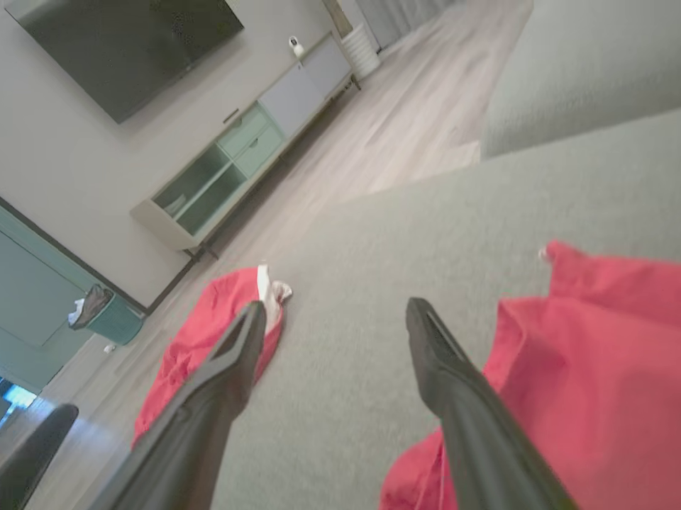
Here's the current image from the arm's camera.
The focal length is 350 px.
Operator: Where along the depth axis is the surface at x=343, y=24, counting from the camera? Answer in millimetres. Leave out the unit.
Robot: 3155
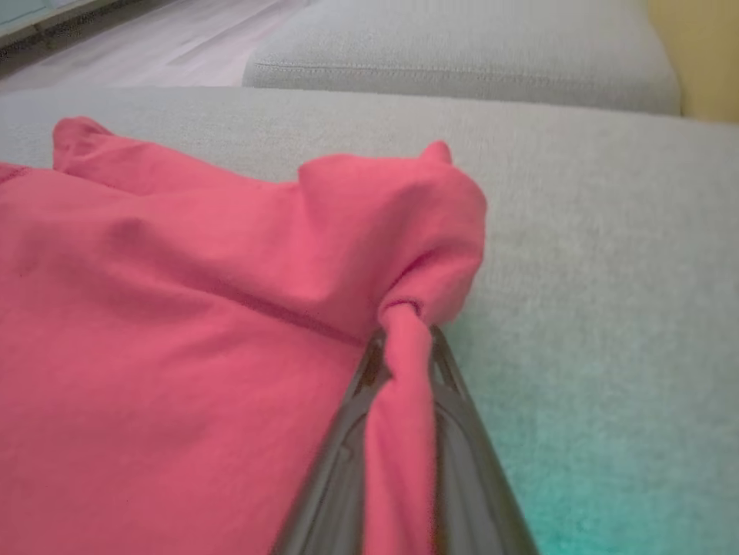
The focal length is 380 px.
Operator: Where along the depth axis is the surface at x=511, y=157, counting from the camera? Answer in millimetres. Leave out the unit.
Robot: 214
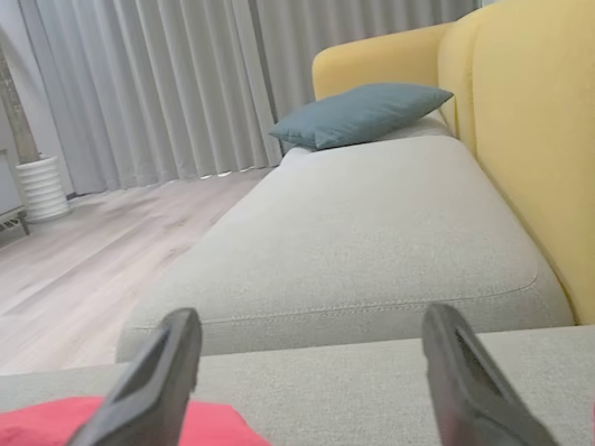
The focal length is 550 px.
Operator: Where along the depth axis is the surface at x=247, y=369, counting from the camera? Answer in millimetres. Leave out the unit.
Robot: 448
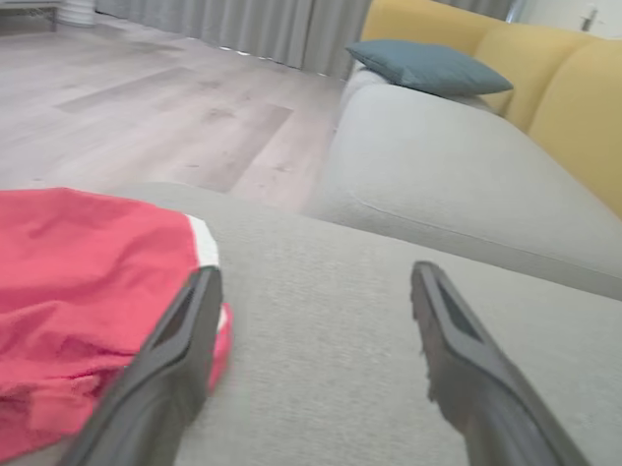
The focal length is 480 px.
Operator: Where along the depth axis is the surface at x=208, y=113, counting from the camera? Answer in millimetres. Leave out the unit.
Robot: 2053
